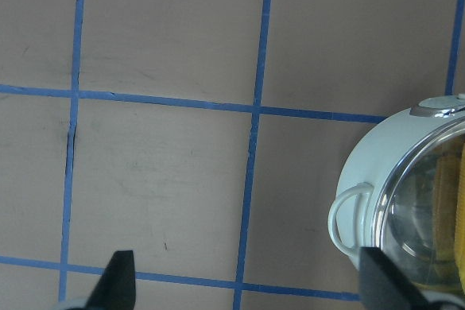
Find: distance between gripper tips and the pot @ x=368, y=163.
Roughly 27.3 cm
